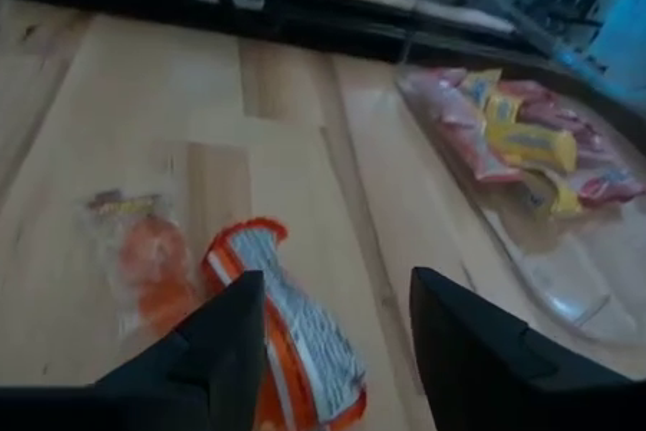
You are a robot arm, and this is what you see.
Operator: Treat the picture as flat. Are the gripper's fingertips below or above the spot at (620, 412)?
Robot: In the picture, the gripper's fingertips are above the spot at (620, 412).
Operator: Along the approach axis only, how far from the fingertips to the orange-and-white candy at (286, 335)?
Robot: I'd say 0.6 inches.
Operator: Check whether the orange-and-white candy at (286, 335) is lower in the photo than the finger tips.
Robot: Yes.
